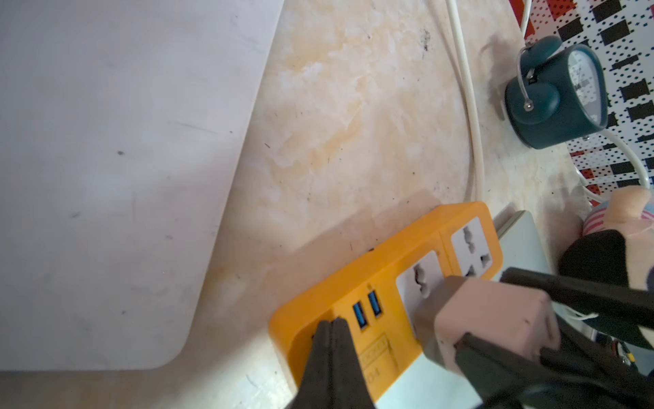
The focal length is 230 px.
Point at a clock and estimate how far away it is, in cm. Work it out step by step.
Pixel: (555, 95)
Edges: (539, 40), (569, 139)
Size in pixels = √((569 − 539)² + (139 − 40)²) = 103 px
Actual size ≈ 9.8 cm
Depth = focal length × actual size ÷ size in pixels = 230 × 9.8 ÷ 103 = 21.9 cm
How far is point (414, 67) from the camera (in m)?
0.19
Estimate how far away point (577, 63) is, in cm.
22.2
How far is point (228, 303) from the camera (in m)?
0.11
